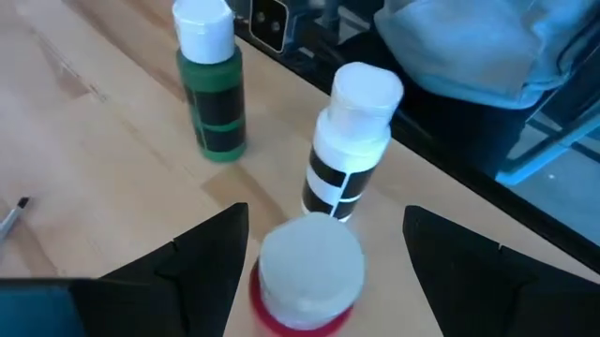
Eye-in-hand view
### Turn the image a quarter turn counterclockwise. Which of the black label located at (354, 184) or the white cap located at (309, 267) would then be further left?
The black label

### Zoomed in at the top of this image and scrolling down, which of the black label located at (354, 184) or the white cap located at (309, 267) comes into view first?
The black label

